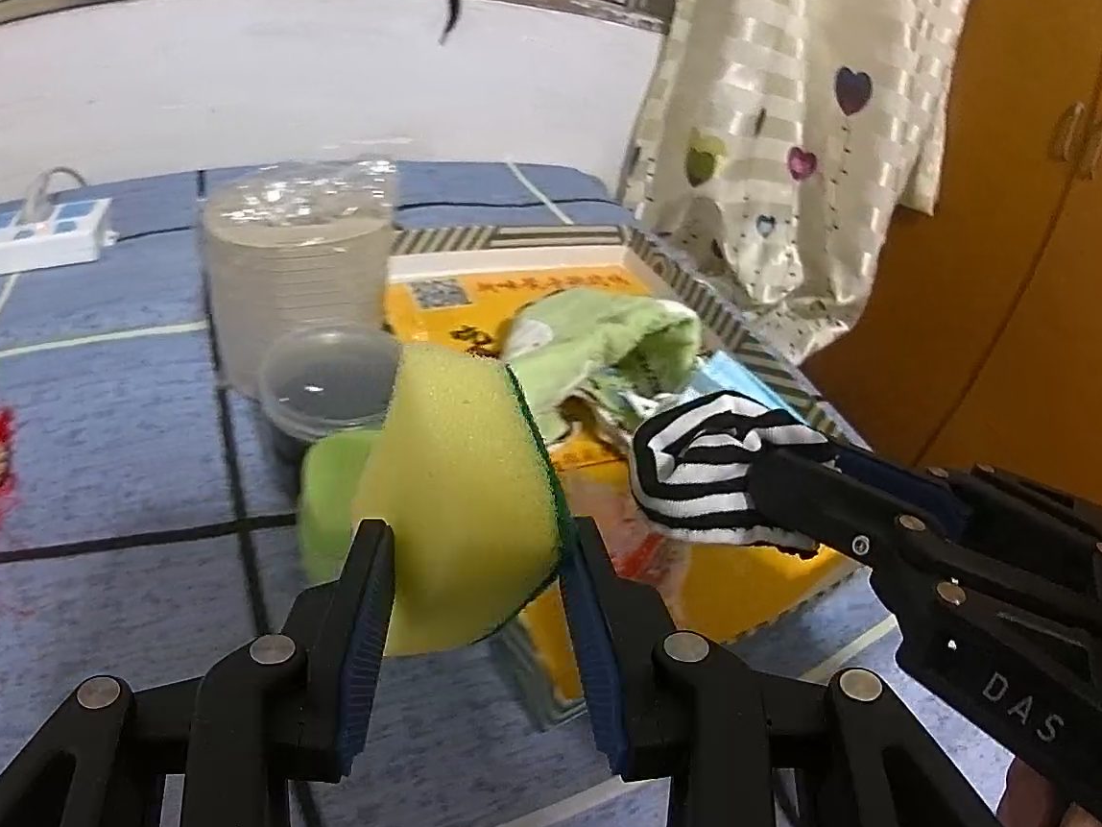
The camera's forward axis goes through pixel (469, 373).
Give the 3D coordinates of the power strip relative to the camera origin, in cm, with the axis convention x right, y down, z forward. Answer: (-31.4, -12.0, 38.2)
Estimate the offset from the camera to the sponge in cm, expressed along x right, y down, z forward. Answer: (-0.2, 1.7, 10.5)
